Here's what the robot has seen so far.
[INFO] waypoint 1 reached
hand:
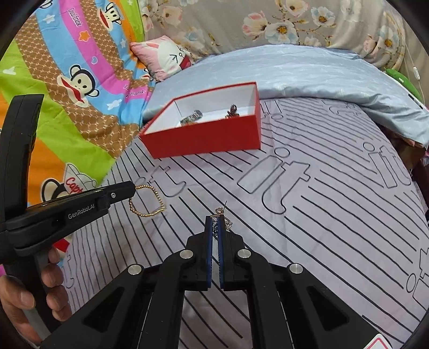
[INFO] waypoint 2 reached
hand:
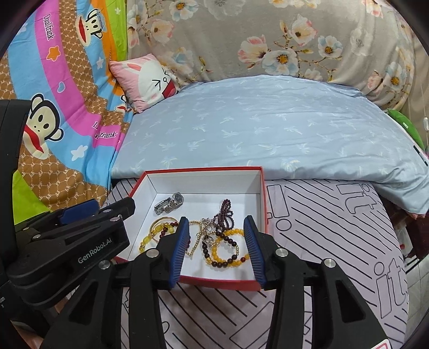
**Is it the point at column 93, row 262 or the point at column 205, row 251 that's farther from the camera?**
point at column 205, row 251

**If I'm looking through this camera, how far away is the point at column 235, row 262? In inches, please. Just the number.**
8.4

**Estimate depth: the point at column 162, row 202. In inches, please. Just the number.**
12.5

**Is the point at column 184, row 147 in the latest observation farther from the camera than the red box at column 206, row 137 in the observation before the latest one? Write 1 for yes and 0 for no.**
1

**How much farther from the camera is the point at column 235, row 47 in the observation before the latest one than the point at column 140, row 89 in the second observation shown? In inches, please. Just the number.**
6.9

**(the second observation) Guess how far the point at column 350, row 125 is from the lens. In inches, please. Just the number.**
16.0

